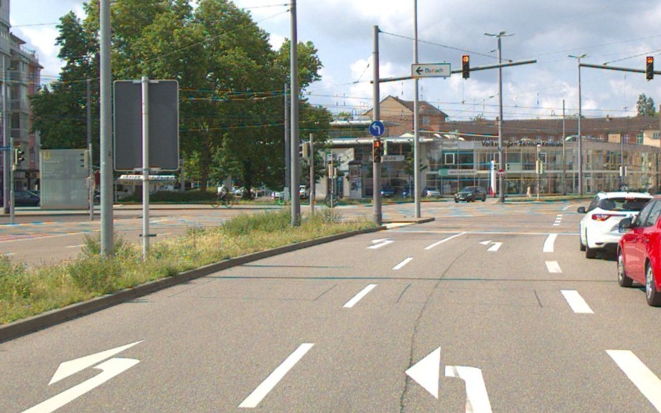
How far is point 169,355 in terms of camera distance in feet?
30.3

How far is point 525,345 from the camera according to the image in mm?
9784

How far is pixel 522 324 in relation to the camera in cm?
1127

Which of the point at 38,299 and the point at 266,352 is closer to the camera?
the point at 266,352

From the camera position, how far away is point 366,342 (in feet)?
32.7

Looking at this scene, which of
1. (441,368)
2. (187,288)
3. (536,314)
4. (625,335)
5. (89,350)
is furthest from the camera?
(187,288)

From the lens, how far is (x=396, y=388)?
776 centimetres

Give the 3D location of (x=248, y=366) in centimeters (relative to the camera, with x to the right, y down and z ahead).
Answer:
(-68, 129, 867)

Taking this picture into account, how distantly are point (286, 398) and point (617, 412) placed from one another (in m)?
2.33

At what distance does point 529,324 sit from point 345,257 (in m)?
10.1

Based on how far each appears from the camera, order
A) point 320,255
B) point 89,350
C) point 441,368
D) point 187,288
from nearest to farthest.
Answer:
point 441,368, point 89,350, point 187,288, point 320,255

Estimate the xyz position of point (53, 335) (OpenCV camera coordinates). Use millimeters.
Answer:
(-2735, 1223, 10312)

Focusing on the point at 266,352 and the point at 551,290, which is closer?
the point at 266,352

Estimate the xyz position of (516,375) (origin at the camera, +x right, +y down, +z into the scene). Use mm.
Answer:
(1522, 1320, 8256)

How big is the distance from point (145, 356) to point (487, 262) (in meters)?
11.7

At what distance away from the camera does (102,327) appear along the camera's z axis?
11.0 meters

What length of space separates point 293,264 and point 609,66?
22.4 meters

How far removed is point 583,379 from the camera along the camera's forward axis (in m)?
8.16

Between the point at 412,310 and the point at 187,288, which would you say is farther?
the point at 187,288

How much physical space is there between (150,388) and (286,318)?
13.6 ft

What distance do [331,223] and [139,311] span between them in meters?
19.5

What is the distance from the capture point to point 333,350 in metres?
9.53

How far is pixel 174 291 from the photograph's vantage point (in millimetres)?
14598
